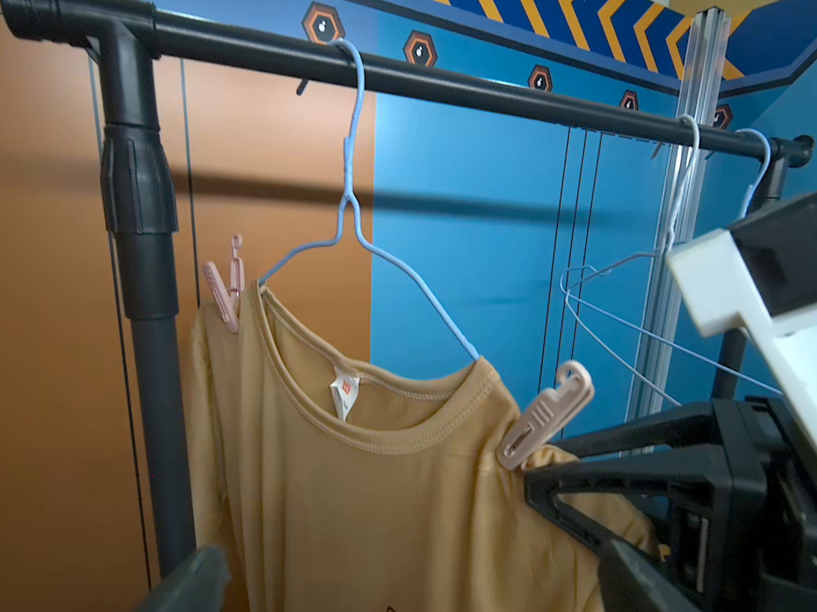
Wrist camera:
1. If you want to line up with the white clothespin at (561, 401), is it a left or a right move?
Right.
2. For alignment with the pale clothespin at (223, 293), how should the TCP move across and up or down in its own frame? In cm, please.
Left: 16.7 centimetres, then down: 5.4 centimetres.
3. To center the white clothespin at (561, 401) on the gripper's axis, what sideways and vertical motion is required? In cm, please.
Right: 6.3 centimetres, then down: 2.1 centimetres.
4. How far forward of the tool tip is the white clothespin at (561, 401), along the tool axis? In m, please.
0.087 metres.
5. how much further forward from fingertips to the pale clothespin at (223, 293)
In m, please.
0.280 metres.
